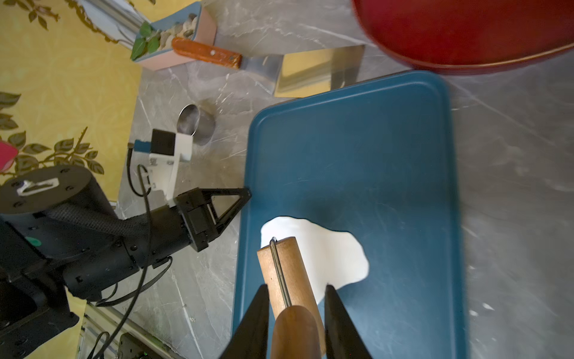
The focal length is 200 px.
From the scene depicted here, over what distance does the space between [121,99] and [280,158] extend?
608 mm

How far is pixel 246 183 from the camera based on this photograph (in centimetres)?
32.7

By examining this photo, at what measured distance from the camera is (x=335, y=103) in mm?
277

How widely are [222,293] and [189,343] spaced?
111 millimetres

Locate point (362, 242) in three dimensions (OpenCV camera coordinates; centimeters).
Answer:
(8.0, 6.6, 23.2)

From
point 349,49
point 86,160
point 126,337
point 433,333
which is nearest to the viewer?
point 433,333

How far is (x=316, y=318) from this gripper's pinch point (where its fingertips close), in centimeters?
6.3

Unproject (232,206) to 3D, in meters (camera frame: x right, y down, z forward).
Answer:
(-0.094, 0.038, 0.312)

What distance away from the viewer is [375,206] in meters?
0.231

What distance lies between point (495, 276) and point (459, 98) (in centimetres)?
16.4

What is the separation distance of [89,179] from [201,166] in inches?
8.69

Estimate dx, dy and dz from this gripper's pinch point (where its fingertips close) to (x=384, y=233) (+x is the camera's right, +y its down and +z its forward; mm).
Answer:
(100, 4, 128)

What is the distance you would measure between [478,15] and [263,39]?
0.306 meters

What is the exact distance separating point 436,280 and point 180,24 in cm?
62.4

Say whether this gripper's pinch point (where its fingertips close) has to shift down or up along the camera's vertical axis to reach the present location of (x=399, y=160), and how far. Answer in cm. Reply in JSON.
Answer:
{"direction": "up", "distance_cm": 7.2}

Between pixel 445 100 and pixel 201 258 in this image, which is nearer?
pixel 445 100

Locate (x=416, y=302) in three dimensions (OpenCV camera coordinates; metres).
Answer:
(0.122, 0.112, 0.200)

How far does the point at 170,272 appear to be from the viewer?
1.294ft

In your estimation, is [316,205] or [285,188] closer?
[316,205]

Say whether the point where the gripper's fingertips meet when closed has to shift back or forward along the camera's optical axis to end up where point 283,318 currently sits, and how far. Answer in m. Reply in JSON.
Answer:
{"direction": "back", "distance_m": 0.022}

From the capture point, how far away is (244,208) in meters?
0.323

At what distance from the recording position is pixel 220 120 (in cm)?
39.4

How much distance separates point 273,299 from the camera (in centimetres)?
13.2

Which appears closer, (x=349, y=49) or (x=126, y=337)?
(x=349, y=49)

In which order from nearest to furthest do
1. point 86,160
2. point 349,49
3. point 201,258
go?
1. point 349,49
2. point 201,258
3. point 86,160

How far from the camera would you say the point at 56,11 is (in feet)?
1.605

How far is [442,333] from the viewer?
7.39 inches
